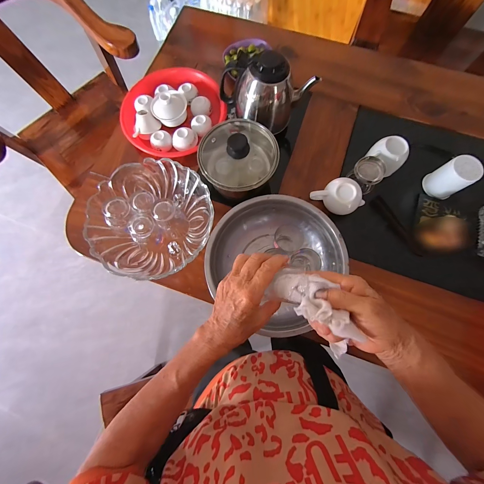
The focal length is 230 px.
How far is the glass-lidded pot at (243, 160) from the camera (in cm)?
50.0
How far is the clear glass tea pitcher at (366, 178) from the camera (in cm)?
51.7
